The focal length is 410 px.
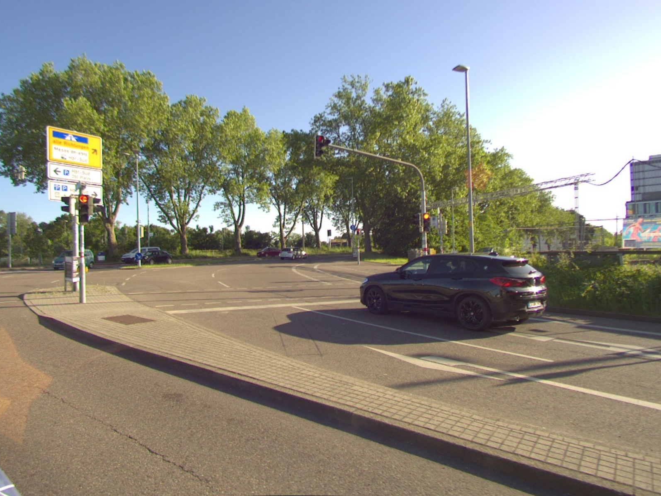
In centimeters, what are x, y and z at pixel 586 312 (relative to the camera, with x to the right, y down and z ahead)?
(625, 154, 1064)

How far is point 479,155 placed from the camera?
53.8 metres

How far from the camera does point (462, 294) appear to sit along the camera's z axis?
28.2 feet

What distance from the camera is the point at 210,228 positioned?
2827 inches

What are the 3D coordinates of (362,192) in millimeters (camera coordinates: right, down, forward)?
(3513, -6015, 46502)

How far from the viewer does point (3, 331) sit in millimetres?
7456

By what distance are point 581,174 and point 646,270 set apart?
749 inches

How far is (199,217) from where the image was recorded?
2306 inches

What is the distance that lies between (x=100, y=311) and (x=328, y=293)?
8.15 metres

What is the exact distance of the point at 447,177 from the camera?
172ft

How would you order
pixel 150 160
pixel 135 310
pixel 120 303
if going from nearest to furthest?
pixel 135 310 < pixel 120 303 < pixel 150 160

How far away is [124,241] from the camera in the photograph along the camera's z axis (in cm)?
5561

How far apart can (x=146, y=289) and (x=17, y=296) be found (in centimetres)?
431

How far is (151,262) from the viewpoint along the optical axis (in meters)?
37.0

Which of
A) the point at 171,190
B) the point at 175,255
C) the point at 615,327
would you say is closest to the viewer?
the point at 615,327

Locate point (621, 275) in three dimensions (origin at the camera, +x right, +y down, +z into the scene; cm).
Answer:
(780, 71, 1174)

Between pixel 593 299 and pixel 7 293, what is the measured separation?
19119 millimetres

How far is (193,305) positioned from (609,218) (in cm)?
1243

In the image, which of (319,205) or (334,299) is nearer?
(334,299)

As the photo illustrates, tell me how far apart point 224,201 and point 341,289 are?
1914 inches

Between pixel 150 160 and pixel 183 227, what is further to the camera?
pixel 150 160

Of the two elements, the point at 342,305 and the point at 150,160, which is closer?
the point at 342,305

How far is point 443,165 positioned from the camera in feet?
156
